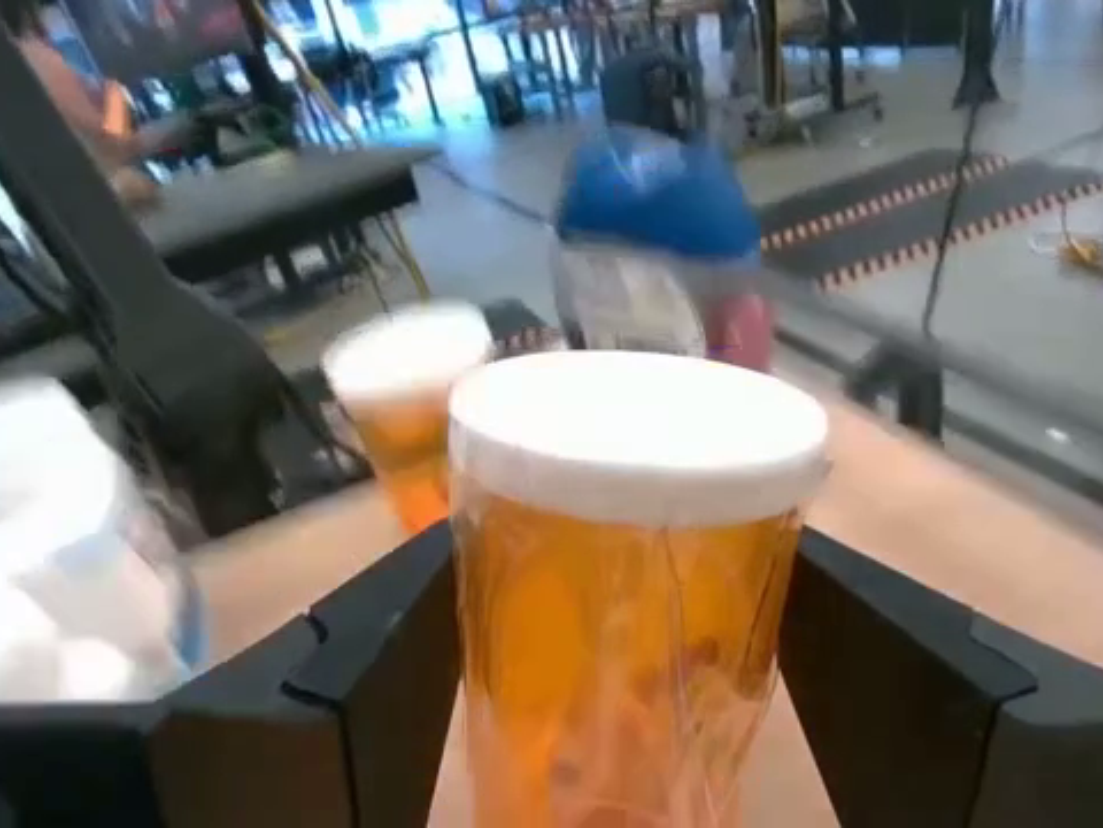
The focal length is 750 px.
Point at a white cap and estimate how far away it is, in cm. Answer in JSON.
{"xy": [633, 438], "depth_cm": 8.5}
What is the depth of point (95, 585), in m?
0.174
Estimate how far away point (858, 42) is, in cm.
439.4
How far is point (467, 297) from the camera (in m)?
3.290
